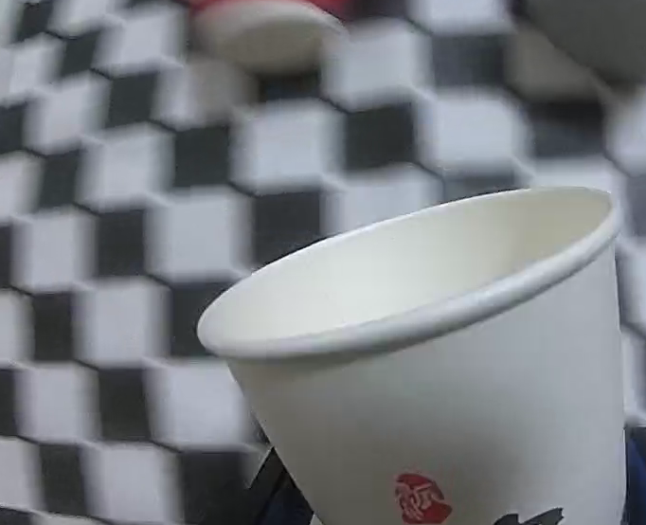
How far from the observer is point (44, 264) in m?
0.302

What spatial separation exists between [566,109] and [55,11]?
1.070 ft

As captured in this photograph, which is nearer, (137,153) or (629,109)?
(629,109)

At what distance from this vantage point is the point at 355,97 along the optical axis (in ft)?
0.925

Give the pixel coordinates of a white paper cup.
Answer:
[445,397]

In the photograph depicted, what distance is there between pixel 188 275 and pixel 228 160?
6.0 cm

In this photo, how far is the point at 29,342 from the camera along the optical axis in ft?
0.973

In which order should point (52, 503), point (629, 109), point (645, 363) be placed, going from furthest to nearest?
point (52, 503) > point (629, 109) > point (645, 363)

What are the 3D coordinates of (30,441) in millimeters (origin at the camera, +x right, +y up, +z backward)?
(-169, -94, -288)

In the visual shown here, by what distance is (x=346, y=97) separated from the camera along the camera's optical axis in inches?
11.14

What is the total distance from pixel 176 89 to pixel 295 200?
9.7cm

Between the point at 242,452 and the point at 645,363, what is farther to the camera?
the point at 242,452

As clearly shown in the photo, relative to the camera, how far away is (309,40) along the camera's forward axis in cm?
26.9

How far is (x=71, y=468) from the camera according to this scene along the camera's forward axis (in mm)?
280

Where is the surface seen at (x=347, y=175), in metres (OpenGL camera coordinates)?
(0.011, 0.041, -0.275)

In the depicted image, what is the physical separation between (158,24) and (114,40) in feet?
0.100

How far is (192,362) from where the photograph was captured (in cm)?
27.5

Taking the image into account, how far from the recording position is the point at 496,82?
27.0cm
